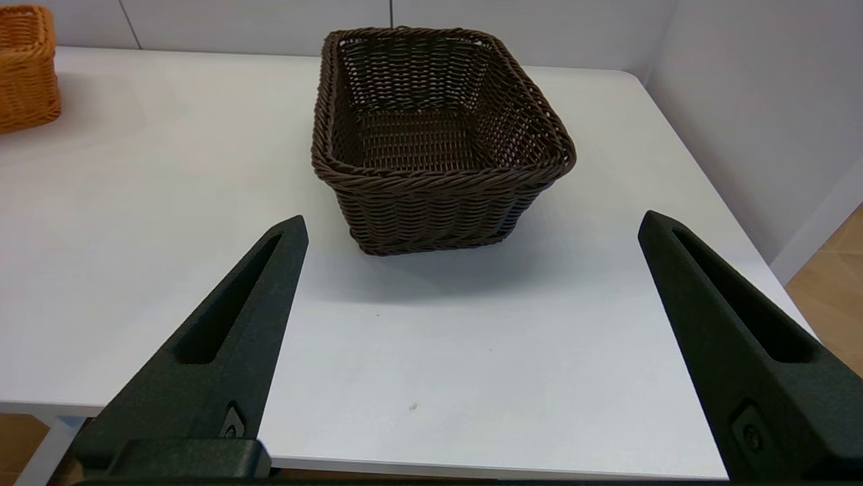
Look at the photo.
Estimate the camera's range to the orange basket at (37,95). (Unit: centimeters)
51.0 cm
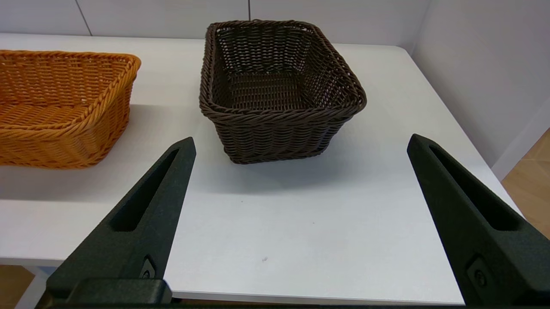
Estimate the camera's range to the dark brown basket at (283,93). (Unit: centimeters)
50.2 cm
